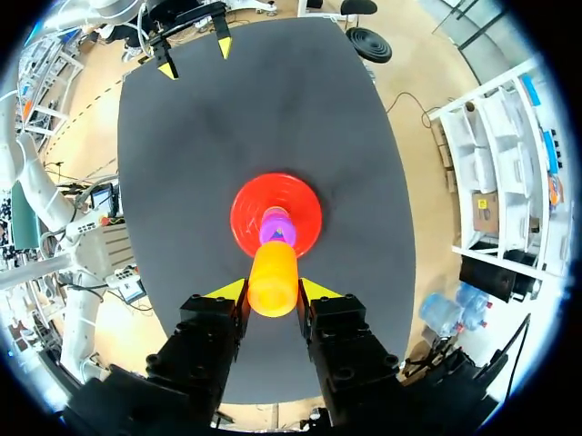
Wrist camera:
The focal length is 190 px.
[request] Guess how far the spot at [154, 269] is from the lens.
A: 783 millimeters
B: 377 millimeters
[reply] B
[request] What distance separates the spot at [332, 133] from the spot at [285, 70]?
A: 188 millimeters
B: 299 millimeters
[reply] A
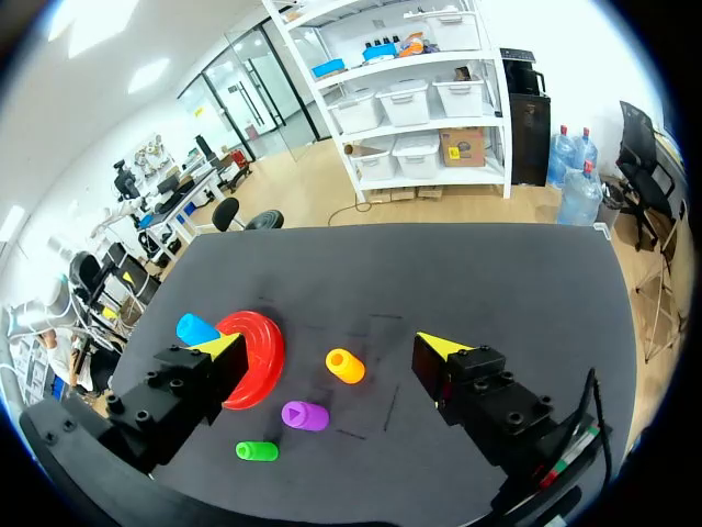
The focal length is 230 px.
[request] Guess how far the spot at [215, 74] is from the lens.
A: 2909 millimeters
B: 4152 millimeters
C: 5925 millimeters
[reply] A
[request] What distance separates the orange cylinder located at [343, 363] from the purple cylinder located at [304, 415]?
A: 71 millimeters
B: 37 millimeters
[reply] A
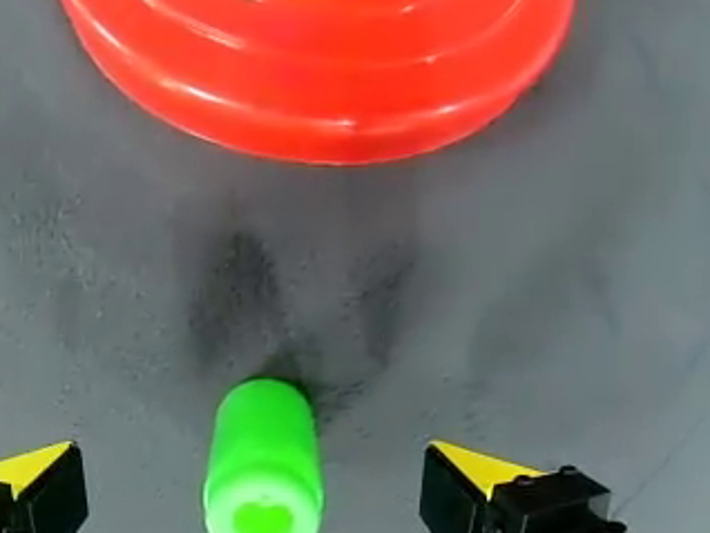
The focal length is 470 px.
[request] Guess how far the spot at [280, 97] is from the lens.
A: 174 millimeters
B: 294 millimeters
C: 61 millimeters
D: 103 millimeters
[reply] D
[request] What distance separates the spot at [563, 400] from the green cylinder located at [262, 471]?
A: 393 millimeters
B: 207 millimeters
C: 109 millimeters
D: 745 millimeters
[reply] C
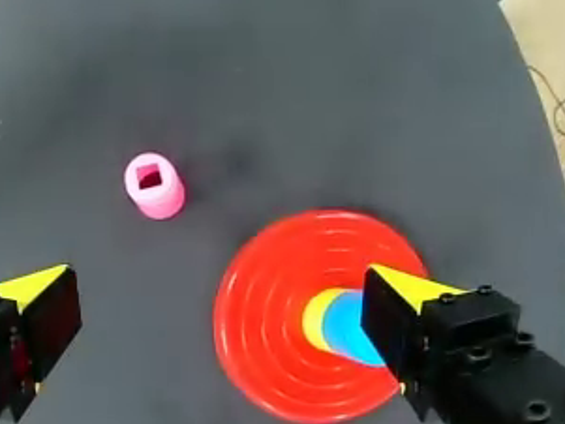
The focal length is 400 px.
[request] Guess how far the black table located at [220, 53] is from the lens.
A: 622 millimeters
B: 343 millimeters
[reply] B
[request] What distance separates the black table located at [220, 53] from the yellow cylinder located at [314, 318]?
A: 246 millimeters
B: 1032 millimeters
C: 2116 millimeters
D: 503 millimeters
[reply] A
